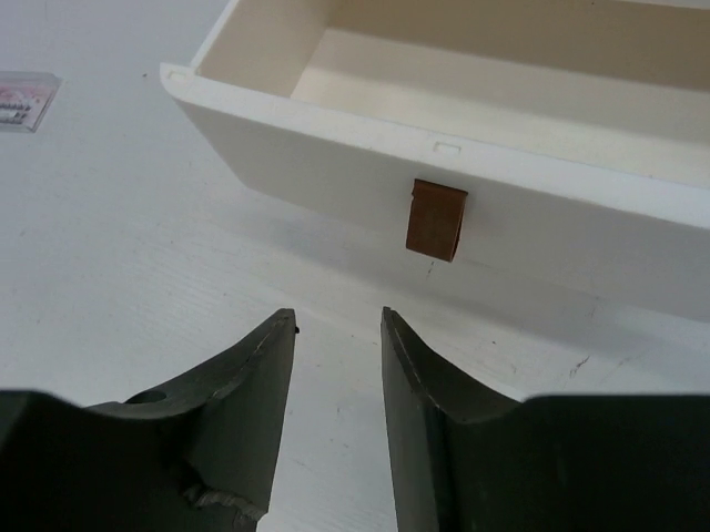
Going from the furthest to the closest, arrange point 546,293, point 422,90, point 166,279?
1. point 166,279
2. point 546,293
3. point 422,90

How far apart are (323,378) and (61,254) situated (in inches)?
9.81

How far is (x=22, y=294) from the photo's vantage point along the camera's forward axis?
1.141ft

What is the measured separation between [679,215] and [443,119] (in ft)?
0.440

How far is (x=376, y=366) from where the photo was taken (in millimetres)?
275

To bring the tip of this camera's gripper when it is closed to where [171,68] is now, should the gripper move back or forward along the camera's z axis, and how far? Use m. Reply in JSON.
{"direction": "forward", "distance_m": 0.038}

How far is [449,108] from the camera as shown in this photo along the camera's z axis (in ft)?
0.763

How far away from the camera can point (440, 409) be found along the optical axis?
6.7 cm

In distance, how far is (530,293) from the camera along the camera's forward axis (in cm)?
27.3

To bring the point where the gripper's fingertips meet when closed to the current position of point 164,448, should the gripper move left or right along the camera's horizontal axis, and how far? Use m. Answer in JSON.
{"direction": "left", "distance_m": 0.016}

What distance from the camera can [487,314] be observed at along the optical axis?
27.3cm

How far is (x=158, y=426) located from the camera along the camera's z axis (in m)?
0.049

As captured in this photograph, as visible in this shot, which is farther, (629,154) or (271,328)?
(629,154)

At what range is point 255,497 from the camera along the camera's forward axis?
95mm

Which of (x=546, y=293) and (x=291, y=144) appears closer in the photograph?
(x=291, y=144)

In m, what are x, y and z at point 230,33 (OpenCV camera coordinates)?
(-0.058, -0.110, 0.199)

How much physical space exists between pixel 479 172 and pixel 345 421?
18.2 centimetres

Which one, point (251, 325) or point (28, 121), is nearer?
point (251, 325)

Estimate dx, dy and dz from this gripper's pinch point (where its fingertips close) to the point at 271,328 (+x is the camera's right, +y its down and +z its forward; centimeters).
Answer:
(-1.7, -0.1, -2.7)

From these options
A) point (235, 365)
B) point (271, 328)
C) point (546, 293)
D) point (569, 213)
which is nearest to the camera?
point (235, 365)

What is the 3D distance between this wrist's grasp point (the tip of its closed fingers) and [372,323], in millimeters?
138

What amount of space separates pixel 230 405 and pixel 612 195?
123mm

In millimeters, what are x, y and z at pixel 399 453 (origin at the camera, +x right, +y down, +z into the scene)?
(10, 40, 94)

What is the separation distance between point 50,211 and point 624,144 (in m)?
0.430

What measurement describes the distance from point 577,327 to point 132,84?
43.4cm

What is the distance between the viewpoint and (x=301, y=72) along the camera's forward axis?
262 mm

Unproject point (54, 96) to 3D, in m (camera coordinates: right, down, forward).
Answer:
(-0.298, -0.174, 0.426)
